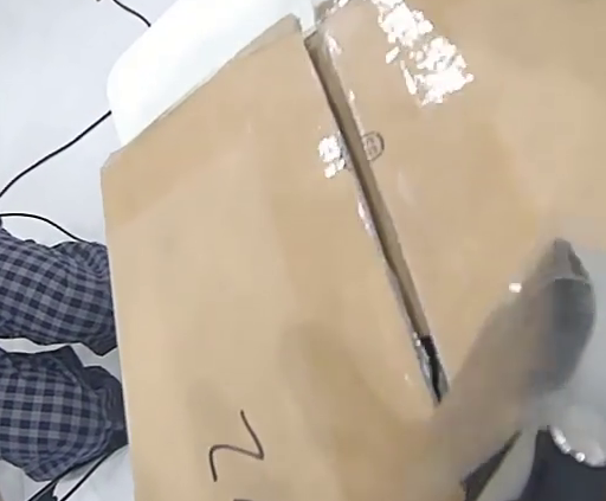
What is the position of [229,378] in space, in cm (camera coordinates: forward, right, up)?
(18.6, -2.7, -4.3)

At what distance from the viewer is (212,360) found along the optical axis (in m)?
0.19

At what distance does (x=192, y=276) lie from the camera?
0.20 m

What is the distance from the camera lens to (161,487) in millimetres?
186

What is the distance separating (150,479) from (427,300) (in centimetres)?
11.2

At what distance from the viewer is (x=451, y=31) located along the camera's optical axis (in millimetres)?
178

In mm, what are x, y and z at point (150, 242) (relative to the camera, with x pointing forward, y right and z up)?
(220, -63, 2)

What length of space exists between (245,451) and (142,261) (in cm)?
8.6

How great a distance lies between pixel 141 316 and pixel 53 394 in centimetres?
61.2

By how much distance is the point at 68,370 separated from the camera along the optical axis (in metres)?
0.76

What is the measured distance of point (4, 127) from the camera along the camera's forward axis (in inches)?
68.76

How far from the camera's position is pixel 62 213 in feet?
4.85

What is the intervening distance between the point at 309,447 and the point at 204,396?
0.04 m

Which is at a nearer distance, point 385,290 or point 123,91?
point 385,290

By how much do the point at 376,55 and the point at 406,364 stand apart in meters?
0.10

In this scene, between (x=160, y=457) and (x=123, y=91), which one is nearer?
(x=160, y=457)

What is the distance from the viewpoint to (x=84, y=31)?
1.67m

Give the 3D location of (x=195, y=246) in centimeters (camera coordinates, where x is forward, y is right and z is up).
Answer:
(20.8, -4.2, 0.1)

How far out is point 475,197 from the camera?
0.530 ft

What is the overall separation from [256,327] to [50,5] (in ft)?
6.59
